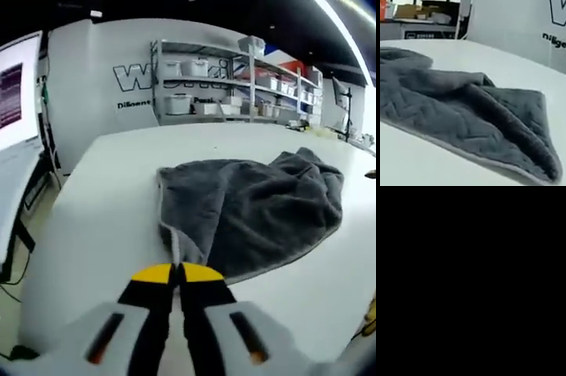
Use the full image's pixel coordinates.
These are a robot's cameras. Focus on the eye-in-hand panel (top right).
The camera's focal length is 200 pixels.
Could you estimate how far the spot at (405, 107) is from the camera in millimeters?
255
How far does the spot at (469, 18) lie from the point of view of this shot in millimeters?
3075
Find the depth of the spot at (414, 71). [millimeters]
321
Depth of the spot at (558, 103) from the viewer in millimeters?
510
Is the spot at (474, 121) more in the foreground than the spot at (513, 72)?
Yes.
